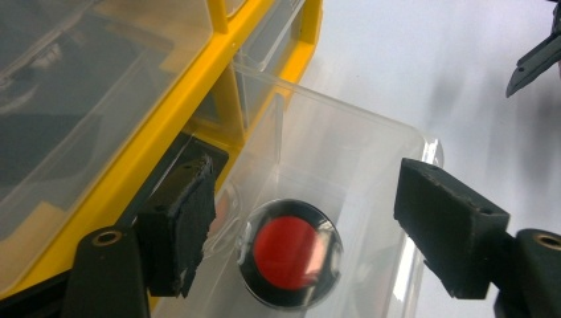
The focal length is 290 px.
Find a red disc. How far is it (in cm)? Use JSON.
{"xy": [289, 248], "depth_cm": 16.8}
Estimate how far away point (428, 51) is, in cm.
30.1
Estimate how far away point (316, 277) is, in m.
0.16
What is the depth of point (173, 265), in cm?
6.4
